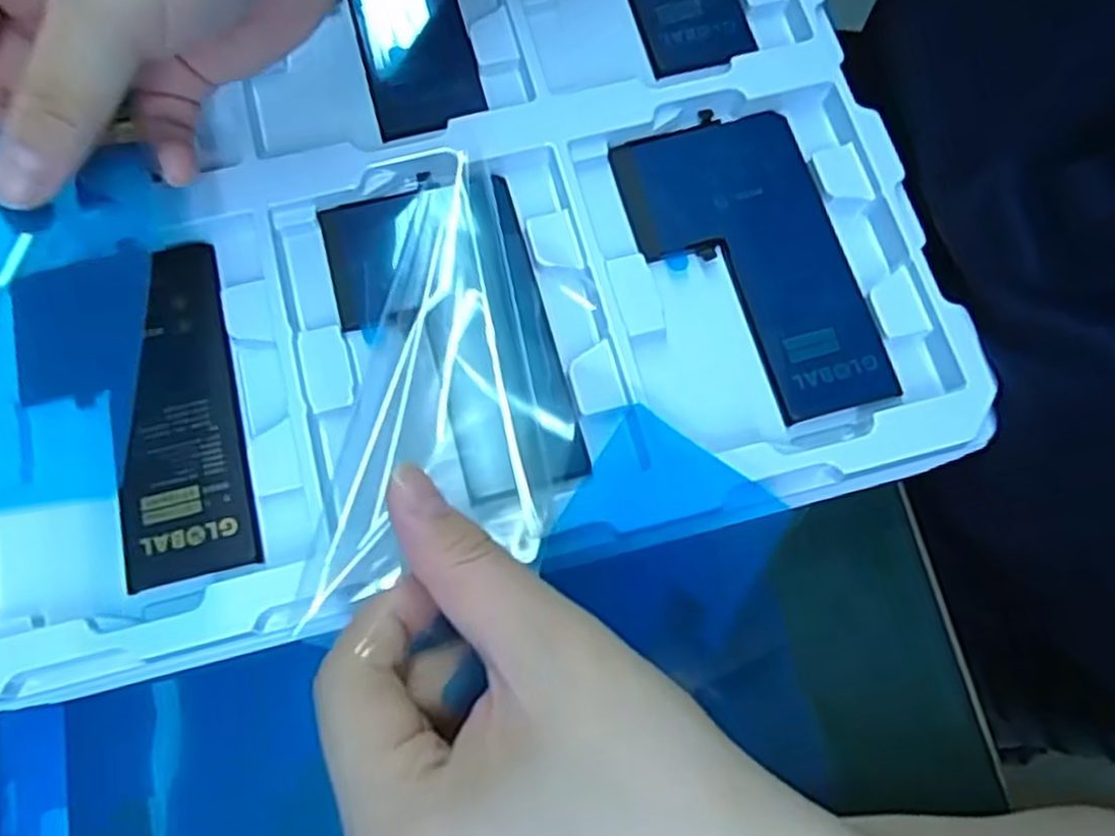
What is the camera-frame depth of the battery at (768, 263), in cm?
27.1
